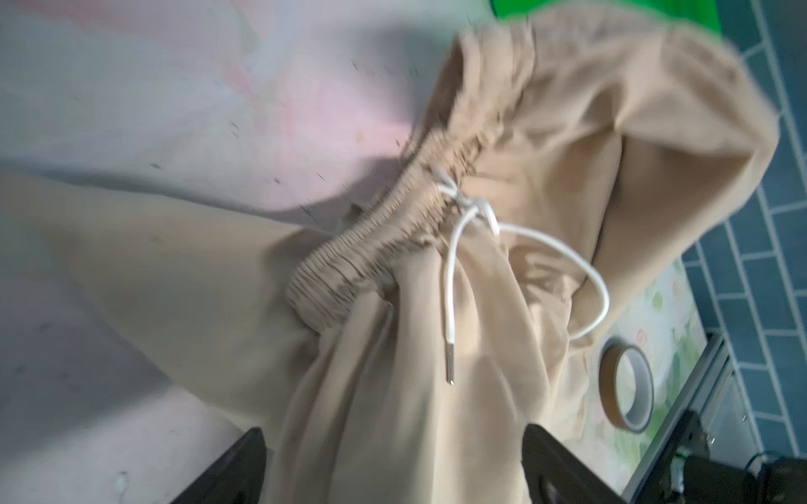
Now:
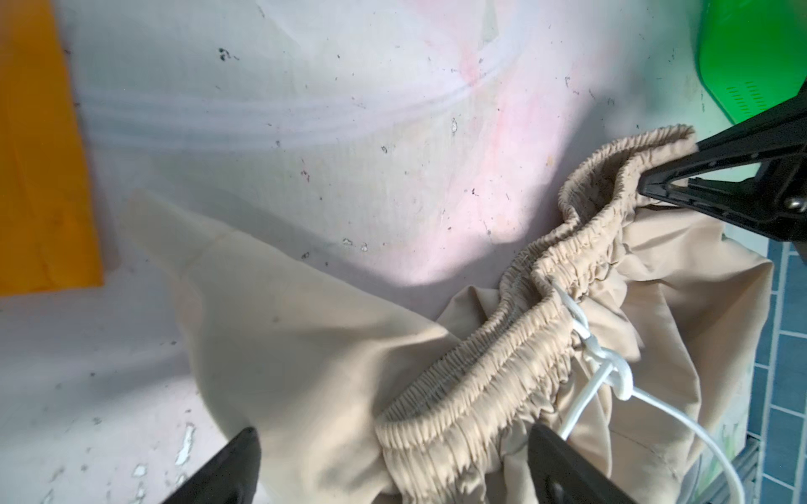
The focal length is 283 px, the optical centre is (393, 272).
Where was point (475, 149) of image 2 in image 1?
[266, 143]
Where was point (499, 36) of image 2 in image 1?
[262, 45]
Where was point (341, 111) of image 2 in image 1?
[93, 144]
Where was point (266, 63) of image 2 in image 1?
out of view
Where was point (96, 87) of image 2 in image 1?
out of view
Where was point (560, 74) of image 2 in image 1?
[345, 61]
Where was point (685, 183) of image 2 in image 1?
moved
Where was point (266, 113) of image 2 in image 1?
out of view
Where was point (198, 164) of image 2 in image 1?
out of view
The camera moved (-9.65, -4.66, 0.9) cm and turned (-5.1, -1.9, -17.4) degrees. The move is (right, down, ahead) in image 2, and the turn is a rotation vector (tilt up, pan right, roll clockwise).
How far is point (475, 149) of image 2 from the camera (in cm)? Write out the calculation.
In image 1: (266, 143)
Lens distortion: small, but non-square pixels can throw off triangulation
Depth ≈ 17.0 cm
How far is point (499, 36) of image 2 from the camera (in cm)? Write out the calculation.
In image 1: (262, 45)
Lens distortion: small, but non-square pixels can throw off triangulation
Depth ≈ 17.1 cm
